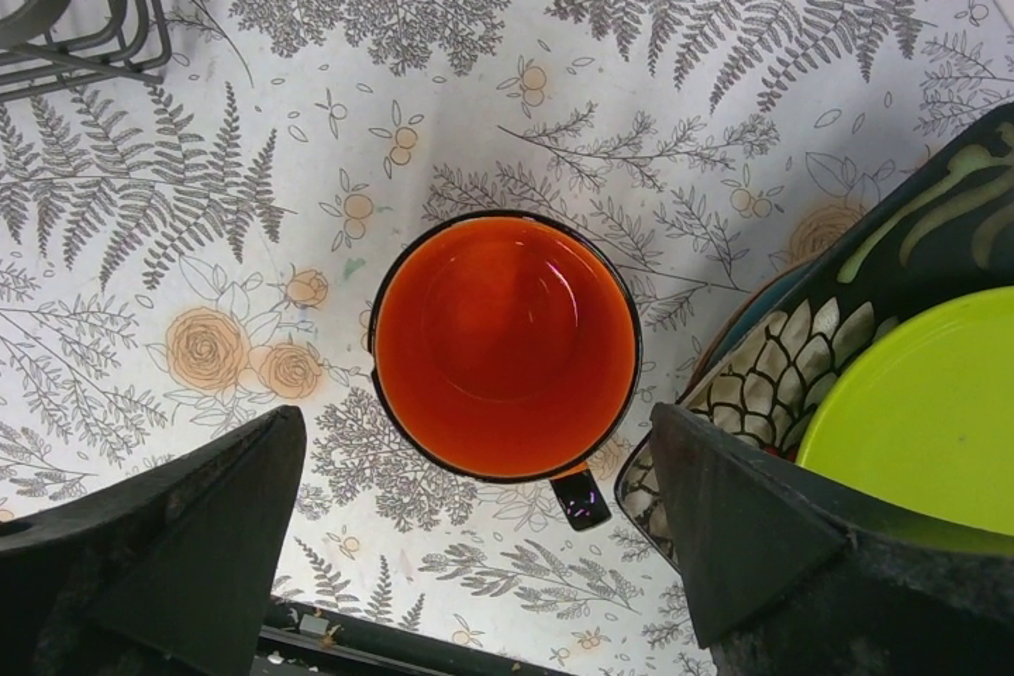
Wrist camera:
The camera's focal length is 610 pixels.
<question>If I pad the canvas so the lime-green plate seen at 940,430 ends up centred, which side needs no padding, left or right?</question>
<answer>left</answer>
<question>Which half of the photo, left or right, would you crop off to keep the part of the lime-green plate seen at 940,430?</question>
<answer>left</answer>
